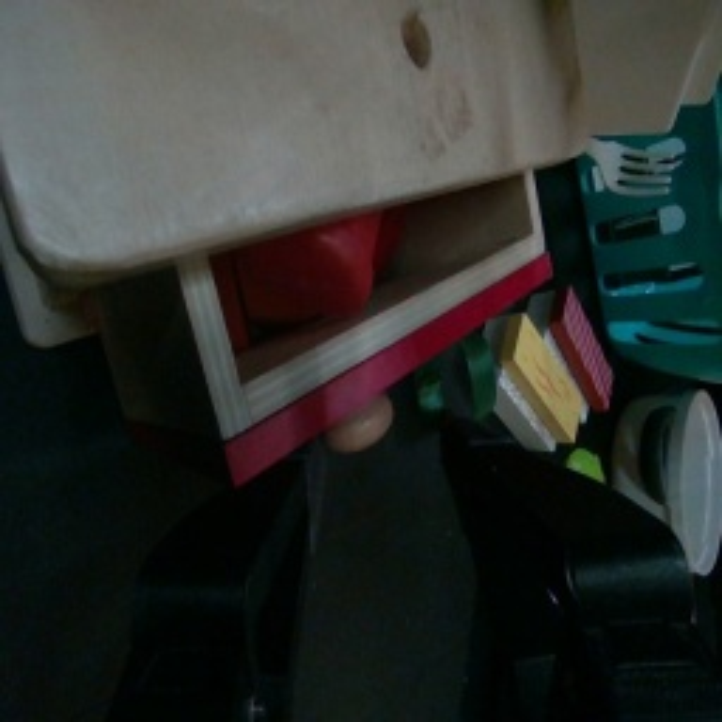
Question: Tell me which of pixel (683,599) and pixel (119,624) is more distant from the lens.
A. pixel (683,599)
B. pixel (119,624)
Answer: B. pixel (119,624)

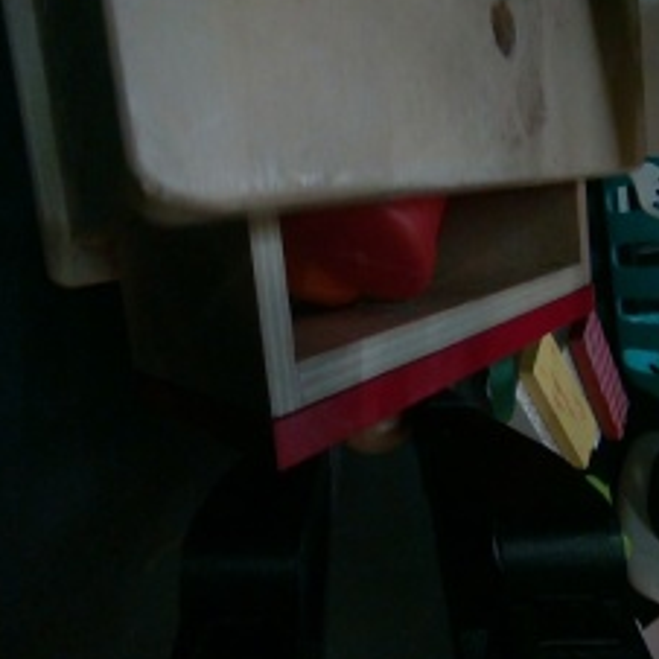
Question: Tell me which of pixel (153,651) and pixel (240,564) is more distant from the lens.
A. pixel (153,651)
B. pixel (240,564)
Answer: A. pixel (153,651)

